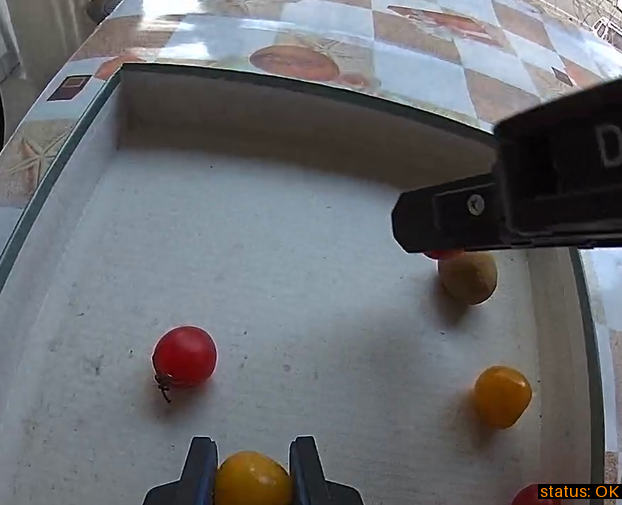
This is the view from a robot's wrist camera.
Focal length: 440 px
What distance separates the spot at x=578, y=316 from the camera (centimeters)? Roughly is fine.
about 15 centimeters
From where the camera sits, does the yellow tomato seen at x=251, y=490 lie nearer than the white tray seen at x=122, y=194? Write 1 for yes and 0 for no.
1
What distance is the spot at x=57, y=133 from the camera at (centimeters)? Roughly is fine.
about 20 centimeters
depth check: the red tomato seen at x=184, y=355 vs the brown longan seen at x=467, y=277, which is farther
the brown longan
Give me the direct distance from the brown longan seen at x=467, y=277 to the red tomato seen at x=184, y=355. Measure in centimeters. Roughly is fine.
about 11 centimeters
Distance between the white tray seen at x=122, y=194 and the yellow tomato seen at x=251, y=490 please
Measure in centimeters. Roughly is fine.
about 13 centimeters
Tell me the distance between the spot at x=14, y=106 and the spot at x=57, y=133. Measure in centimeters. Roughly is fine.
about 111 centimeters
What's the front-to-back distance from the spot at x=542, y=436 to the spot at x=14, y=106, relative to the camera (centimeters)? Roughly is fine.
about 84 centimeters
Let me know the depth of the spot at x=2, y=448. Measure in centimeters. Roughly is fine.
about 11 centimeters
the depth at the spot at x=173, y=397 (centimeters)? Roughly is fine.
about 13 centimeters
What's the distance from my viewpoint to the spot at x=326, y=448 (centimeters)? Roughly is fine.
about 13 centimeters
